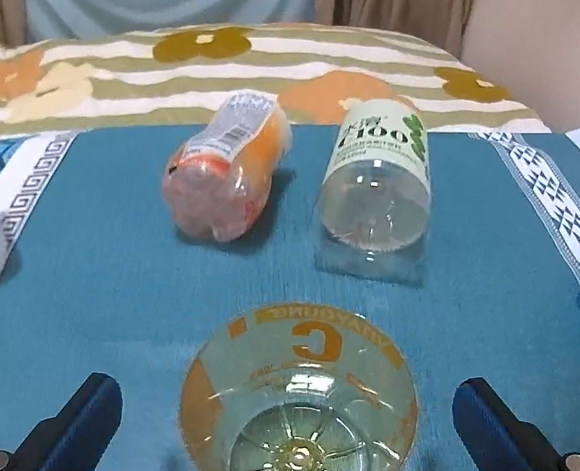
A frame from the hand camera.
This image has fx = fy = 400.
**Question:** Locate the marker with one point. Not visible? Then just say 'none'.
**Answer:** none

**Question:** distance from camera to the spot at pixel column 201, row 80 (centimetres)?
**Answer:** 79.4 cm

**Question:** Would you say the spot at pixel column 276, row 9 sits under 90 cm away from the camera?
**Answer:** no

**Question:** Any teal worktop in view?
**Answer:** yes

